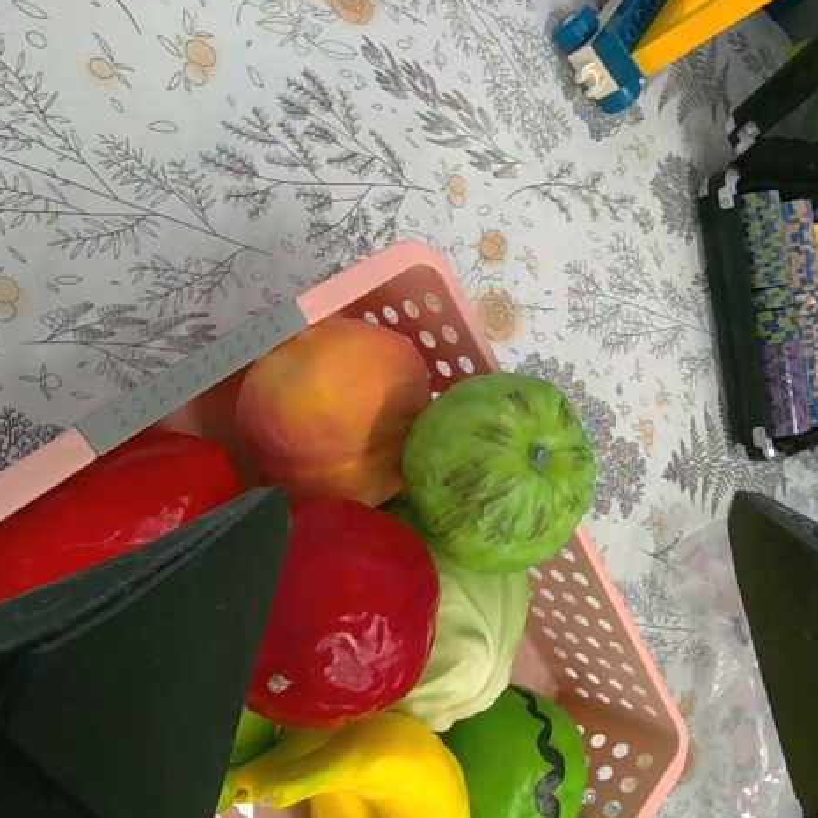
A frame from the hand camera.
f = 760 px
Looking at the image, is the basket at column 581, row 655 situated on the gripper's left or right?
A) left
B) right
B) right
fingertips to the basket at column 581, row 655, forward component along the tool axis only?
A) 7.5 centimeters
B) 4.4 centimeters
A) 7.5 centimeters
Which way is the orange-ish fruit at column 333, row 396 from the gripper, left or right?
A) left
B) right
A) left
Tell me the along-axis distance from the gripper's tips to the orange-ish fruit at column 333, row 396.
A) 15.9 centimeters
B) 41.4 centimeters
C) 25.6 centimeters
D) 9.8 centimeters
D) 9.8 centimeters
